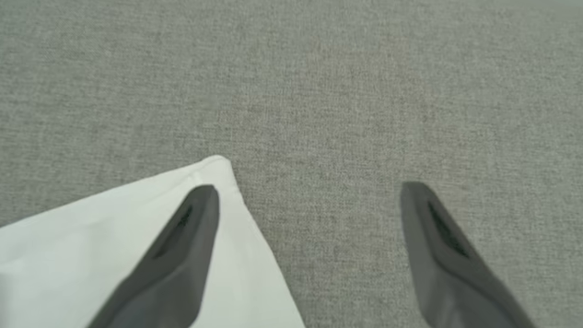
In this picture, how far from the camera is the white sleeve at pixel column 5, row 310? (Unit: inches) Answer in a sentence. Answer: The distance from the camera to the white sleeve at pixel column 5, row 310 is 6.4in.
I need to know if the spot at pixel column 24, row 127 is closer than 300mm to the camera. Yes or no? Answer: yes
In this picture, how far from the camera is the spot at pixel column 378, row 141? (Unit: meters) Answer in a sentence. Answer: The camera sees the spot at pixel column 378, row 141 at a depth of 0.215m.
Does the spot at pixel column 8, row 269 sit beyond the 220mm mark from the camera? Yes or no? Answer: no
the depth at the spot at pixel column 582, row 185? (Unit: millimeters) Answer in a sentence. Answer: From where the picture was taken, the spot at pixel column 582, row 185 is about 228mm away.
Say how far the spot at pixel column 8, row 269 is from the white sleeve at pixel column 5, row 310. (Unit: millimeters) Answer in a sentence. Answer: The distance of the spot at pixel column 8, row 269 from the white sleeve at pixel column 5, row 310 is about 14mm.
